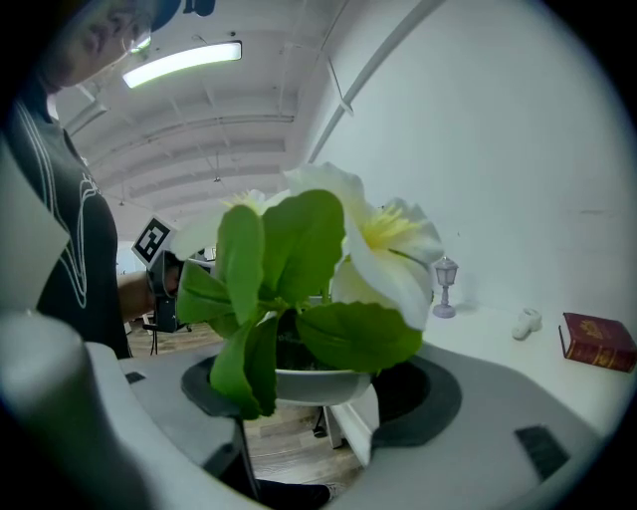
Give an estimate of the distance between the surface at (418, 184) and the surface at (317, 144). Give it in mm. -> Best guess: 1356 mm.
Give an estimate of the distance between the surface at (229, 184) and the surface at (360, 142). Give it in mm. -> Best guess: 4439 mm.
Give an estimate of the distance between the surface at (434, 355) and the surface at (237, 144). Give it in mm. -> Best guess: 4225 mm.
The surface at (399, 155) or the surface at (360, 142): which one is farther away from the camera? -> The surface at (360, 142), I'd say.
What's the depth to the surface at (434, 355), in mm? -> About 234 mm from the camera.
